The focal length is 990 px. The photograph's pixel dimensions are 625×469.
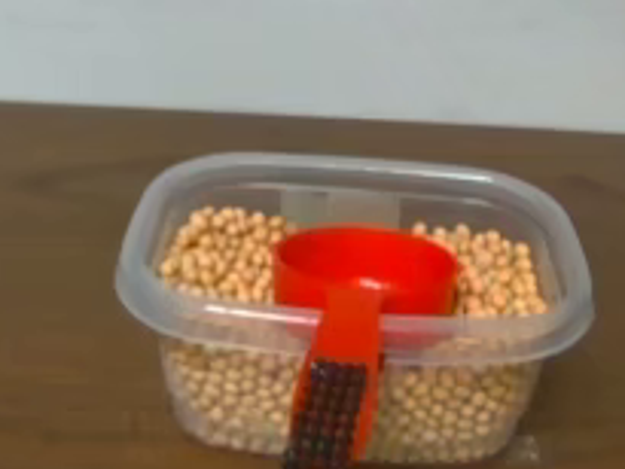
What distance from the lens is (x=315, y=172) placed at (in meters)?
0.395

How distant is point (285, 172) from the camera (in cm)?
39.5

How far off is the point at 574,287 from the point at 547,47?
314 millimetres

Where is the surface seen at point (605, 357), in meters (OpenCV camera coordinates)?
(0.124, 0.052, 0.412)

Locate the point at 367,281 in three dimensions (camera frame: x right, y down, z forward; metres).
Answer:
(0.020, 0.017, 0.348)

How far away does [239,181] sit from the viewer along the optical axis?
392 mm

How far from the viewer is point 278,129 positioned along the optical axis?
604 mm

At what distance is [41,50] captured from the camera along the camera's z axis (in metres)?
0.600

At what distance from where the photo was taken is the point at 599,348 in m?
0.419

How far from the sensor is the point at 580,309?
315 mm

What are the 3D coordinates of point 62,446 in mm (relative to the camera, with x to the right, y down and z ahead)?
(-88, 76, 353)

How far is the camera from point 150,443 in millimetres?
356

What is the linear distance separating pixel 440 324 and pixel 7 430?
165mm

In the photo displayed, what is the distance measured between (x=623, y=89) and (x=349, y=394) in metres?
0.430

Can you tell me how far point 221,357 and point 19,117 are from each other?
13.29 inches

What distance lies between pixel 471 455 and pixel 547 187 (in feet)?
0.811

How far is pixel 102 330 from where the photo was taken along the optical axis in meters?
0.416
